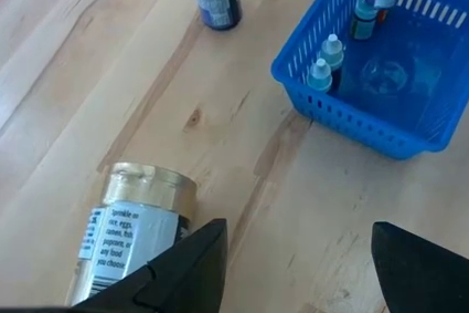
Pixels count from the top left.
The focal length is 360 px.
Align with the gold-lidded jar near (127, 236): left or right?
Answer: left
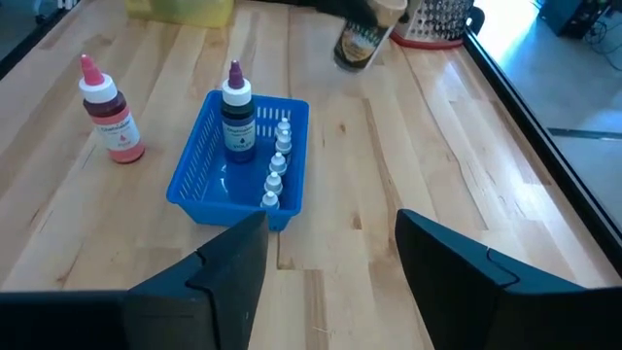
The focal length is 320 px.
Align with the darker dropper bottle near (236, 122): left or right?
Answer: left
